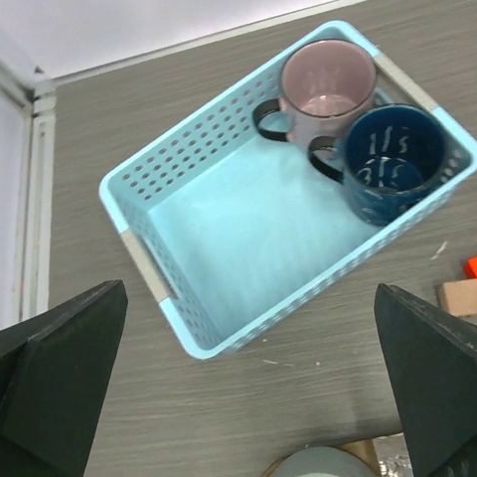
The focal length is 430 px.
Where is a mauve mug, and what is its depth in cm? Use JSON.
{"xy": [328, 75], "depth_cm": 42.3}
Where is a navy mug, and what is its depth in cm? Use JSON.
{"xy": [389, 149], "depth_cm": 42.3}
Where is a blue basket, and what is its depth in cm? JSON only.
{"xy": [242, 234], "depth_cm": 45.9}
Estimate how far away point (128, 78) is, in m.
0.57
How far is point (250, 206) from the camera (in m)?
0.47
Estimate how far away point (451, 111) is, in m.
0.46
